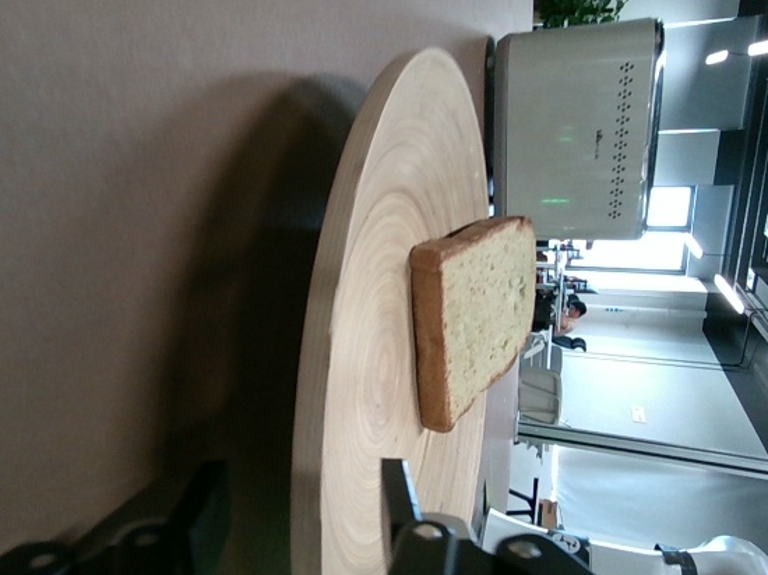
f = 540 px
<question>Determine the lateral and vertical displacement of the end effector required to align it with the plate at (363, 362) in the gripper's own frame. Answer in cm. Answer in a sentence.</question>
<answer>The alignment correction needed for the plate at (363, 362) in gripper coordinates is 2.1 cm to the right and 2.3 cm up.</answer>
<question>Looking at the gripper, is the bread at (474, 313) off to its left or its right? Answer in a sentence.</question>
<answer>Measured against the claw, the bread at (474, 313) lies right.</answer>
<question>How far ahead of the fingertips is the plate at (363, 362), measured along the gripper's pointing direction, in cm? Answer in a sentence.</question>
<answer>For the fingertips to be even with the plate at (363, 362), the arm must advance 7.1 cm.</answer>
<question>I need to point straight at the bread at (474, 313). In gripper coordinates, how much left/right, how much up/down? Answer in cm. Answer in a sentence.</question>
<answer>In the end effector's frame, pointing the fingers straight at the bread at (474, 313) calls for a shift of 8.7 cm to the right and 3.2 cm up.</answer>
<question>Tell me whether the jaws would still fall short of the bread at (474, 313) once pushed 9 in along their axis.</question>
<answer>no</answer>
